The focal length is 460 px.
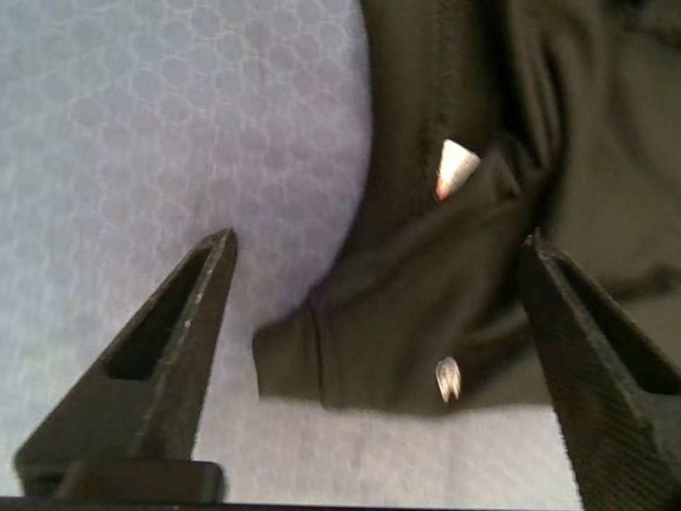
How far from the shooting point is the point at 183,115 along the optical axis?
0.118 metres

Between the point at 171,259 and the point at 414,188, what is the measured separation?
7.2 cm

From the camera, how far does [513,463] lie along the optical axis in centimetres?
17.3

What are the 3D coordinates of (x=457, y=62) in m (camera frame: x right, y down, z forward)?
(0.033, -0.055, 0.132)

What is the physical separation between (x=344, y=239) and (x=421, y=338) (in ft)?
0.135

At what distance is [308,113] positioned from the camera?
0.127m

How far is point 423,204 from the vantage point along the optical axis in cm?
13.8

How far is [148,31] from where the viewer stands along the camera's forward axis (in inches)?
4.43

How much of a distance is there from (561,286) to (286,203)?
0.073 metres

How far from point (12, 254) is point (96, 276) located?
0.020 metres

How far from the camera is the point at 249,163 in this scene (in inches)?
4.91

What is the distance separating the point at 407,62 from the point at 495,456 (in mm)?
141

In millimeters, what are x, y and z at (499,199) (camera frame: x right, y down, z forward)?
(50, -18, 144)

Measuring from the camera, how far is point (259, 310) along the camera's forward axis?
0.134 m

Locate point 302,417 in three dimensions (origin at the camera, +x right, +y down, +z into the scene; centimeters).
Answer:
(-1.2, 5.2, 14.7)

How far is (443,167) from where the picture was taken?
137 millimetres

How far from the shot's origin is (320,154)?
0.426ft

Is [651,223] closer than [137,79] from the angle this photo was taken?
No

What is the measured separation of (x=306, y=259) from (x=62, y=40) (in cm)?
8.0
